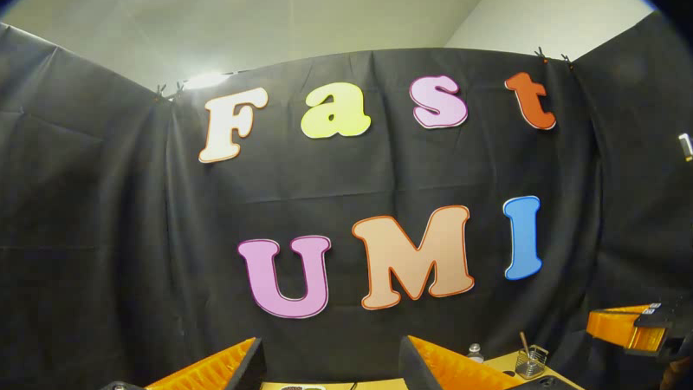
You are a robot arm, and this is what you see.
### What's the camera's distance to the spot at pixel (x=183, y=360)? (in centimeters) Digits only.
71.0

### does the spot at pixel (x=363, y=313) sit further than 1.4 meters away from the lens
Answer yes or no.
No

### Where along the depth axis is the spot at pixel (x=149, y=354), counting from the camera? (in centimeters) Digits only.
60.2

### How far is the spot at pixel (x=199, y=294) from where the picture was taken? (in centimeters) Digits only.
81.3

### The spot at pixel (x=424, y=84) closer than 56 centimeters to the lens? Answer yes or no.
No

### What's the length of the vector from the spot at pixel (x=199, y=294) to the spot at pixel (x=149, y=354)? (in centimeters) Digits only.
33.5

